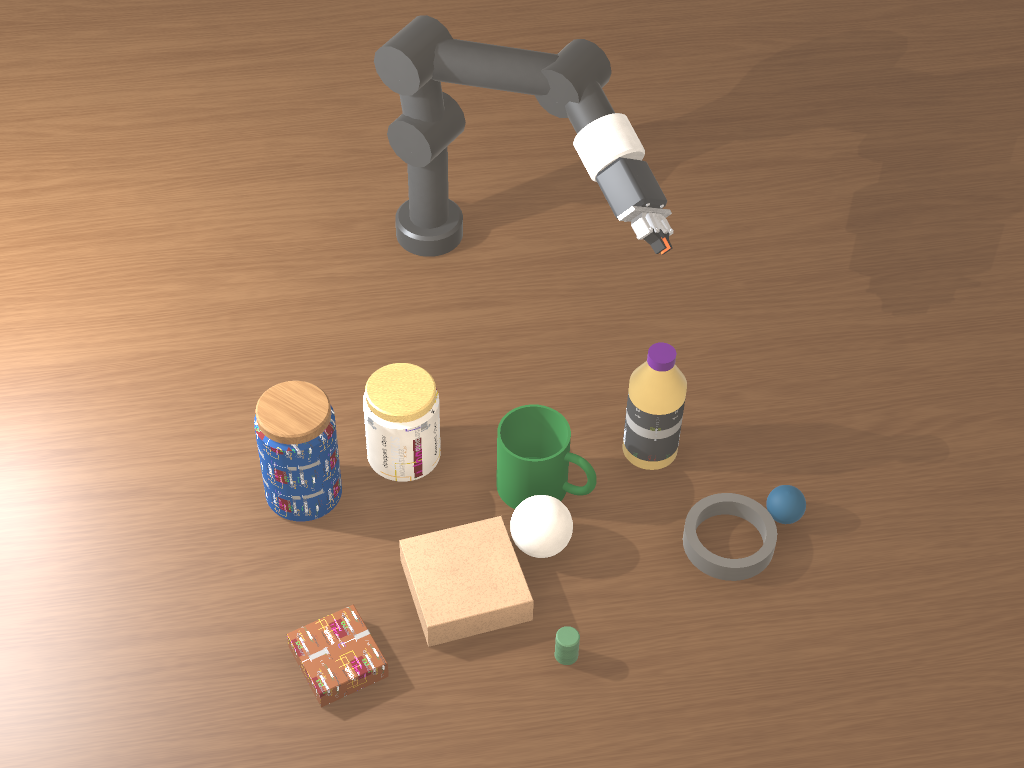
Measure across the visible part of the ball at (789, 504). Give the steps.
True size ≈ 4.1 cm
Opposite edges: (766, 504), (805, 504)
Size in pixels = 805 − 766 = 39 px
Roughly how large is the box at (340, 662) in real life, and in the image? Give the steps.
True size ≈ 8.5 cm
Opposite edges: (321, 618), (354, 691)
Size in pixels = √((354 − 321)² + (691 − 618)²) = 80 px
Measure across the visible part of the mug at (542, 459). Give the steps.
True size ≈ 10.1 cm
Opposite edges: (533, 404), (549, 495)
Size in pixels = √((549 − 533)² + (495 − 404)²) = 92 px
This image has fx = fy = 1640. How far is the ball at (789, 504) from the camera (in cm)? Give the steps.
Depth = focal length × true size / size in pixels = 1640 × 4.1 / 39 = 172.4 cm
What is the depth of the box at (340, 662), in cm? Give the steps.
Depth = focal length × true size / size in pixels = 1640 × 8.5 / 80 = 174.2 cm
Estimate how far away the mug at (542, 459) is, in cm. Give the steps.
Depth = focal length × true size / size in pixels = 1640 × 10.1 / 92 = 180.0 cm
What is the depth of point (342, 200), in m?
2.119
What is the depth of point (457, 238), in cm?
205.2
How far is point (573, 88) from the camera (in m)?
1.858
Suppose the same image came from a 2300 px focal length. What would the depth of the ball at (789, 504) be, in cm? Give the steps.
Depth = focal length × true size / size in pixels = 2300 × 4.1 / 39 = 241.8 cm
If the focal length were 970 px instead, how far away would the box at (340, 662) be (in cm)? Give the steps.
Depth = focal length × true size / size in pixels = 970 × 8.5 / 80 = 103.1 cm
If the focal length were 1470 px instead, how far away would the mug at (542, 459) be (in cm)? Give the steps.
Depth = focal length × true size / size in pixels = 1470 × 10.1 / 92 = 161.4 cm
